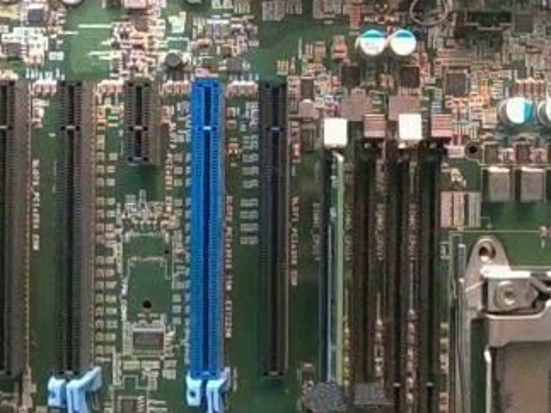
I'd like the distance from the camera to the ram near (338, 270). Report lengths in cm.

~20.8 cm

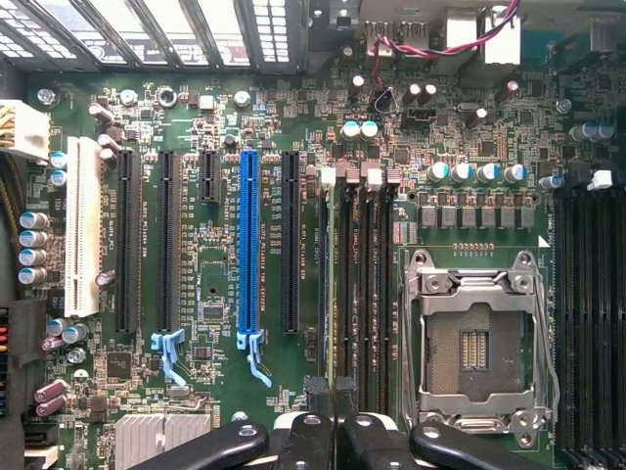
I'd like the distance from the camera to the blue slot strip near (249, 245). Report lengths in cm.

~19.3 cm

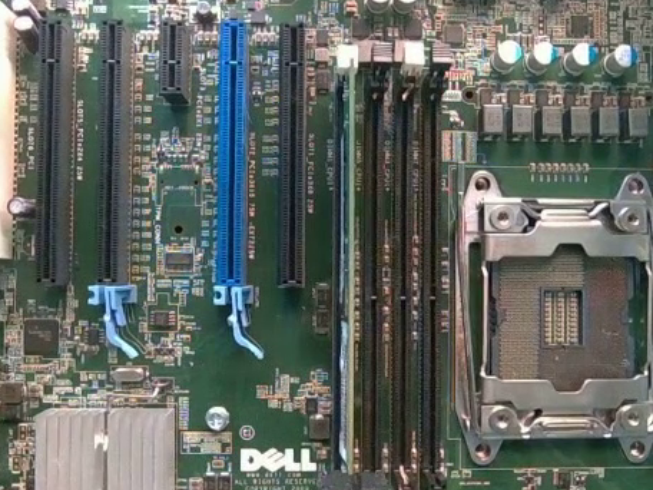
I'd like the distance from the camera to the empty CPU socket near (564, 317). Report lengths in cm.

~20.0 cm

